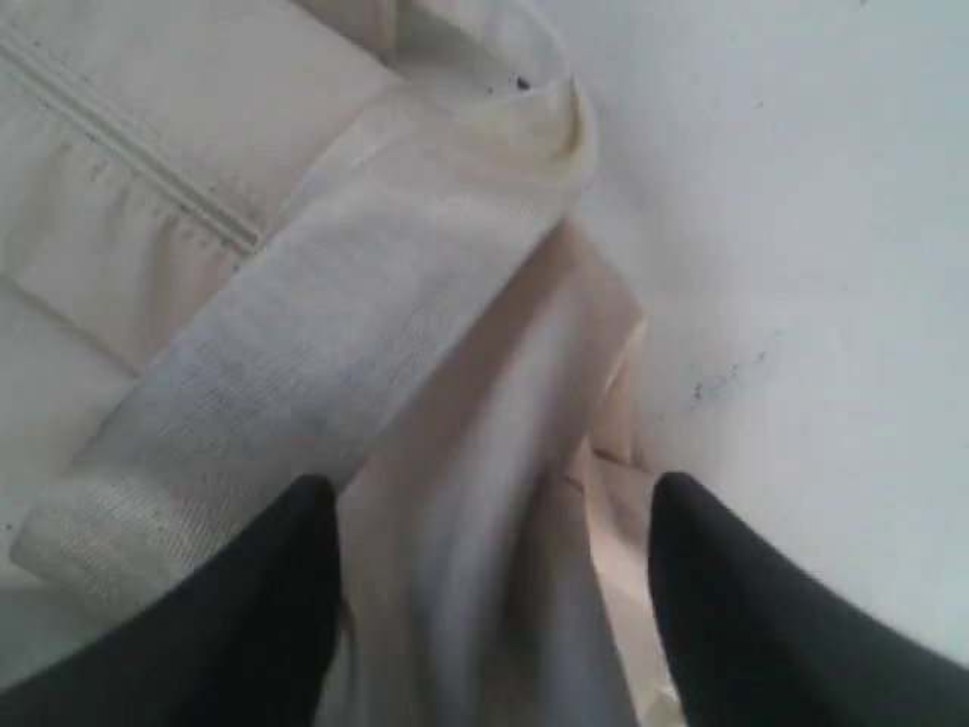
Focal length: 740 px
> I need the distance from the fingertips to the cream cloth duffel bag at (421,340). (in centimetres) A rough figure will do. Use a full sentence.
The separation between the fingertips and the cream cloth duffel bag measures 3 centimetres.
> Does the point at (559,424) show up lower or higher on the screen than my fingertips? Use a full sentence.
In the photo, the point at (559,424) appears higher than the fingertips.
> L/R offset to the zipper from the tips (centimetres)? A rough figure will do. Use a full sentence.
Seen from the wrist camera, the zipper is offset from the fingertips by 6 centimetres left.
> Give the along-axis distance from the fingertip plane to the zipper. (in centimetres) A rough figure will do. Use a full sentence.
The approach depth from the fingertips to the zipper is about 6 centimetres.
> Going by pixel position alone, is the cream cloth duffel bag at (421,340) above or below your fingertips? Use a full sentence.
The cream cloth duffel bag at (421,340) appears above the fingertips in the image.
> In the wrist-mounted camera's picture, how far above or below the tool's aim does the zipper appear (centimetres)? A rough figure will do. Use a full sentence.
According to the wrist camera, the zipper sits relative to the claw's center line at 4 centimetres up.
